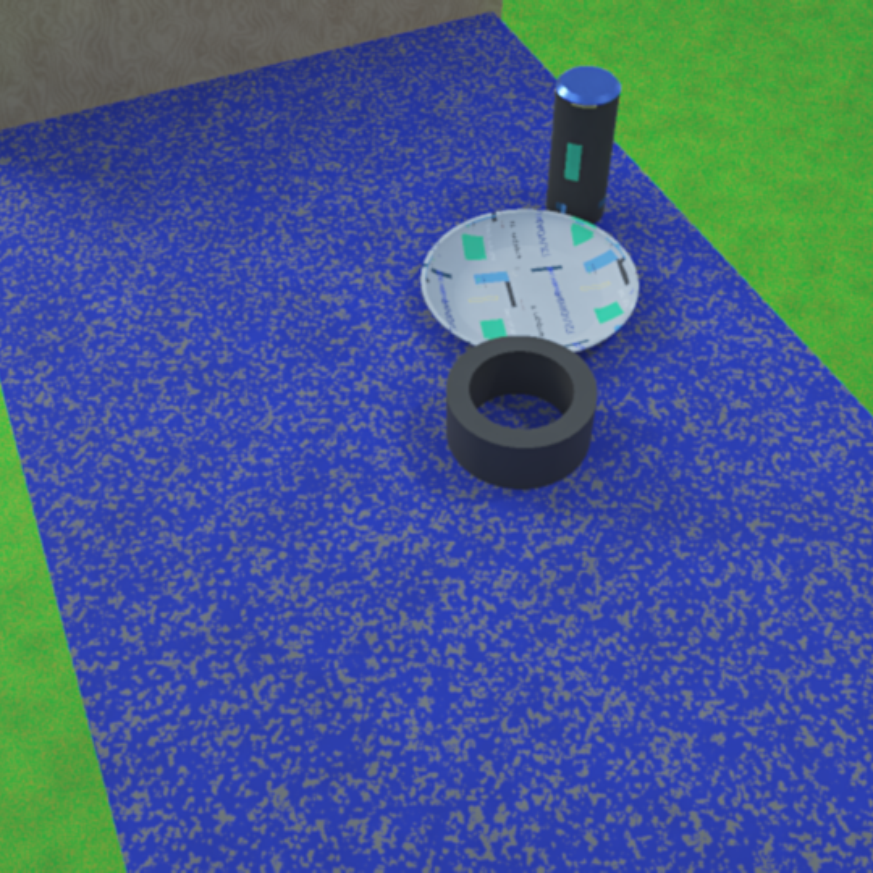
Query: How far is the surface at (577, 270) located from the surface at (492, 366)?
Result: 168 mm
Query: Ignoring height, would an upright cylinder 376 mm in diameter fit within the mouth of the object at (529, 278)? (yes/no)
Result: No
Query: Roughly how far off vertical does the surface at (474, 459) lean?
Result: 0°
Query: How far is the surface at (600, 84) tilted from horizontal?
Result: 0°
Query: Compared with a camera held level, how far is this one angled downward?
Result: 50°
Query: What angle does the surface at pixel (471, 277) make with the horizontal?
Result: 0°
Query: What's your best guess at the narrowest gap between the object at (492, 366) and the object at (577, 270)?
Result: 4 mm
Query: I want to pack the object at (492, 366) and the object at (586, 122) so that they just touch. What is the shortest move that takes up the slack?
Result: 184 mm
